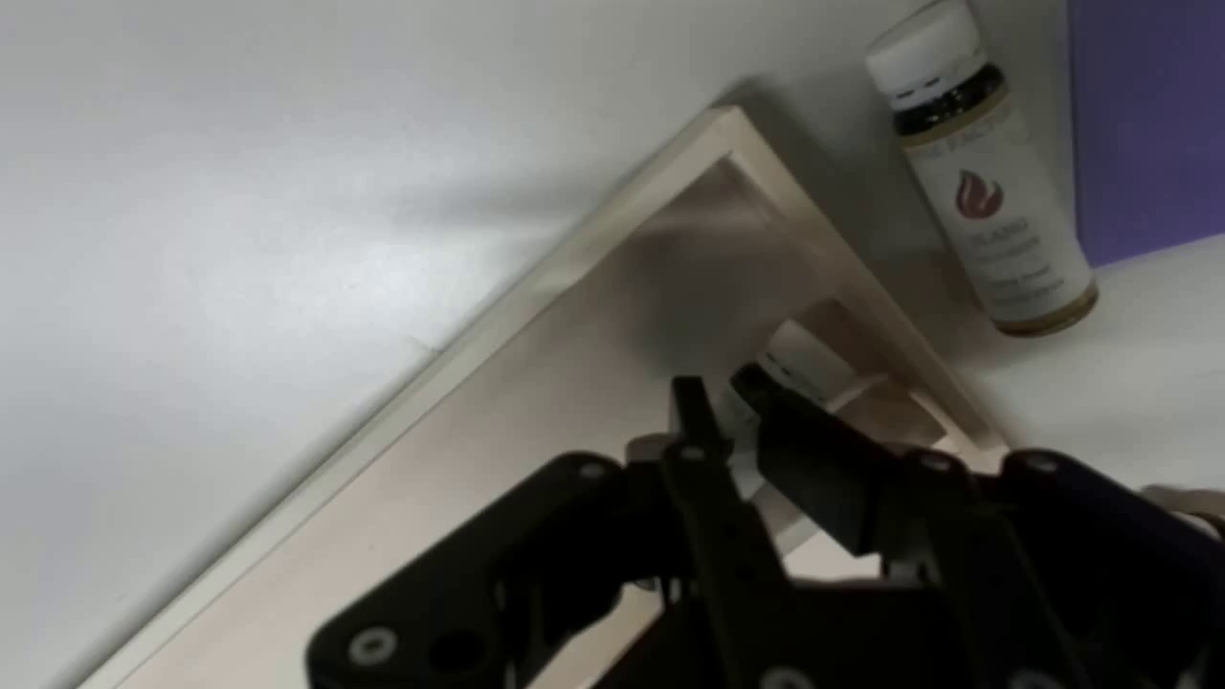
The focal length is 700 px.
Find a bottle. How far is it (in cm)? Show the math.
Position in the image: (959, 125)
Edge pixels: (927, 197), (1034, 150)
Size in the image = √((1034 − 927)² + (197 − 150)²) = 117 px
Actual size ≈ 2.5 cm
Distance from the camera = focal length × actual size ÷ size in the image = 700 × 2.5 ÷ 117 = 15.0 cm
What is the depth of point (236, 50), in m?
0.157
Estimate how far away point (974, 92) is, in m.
0.149
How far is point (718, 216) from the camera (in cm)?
17.2
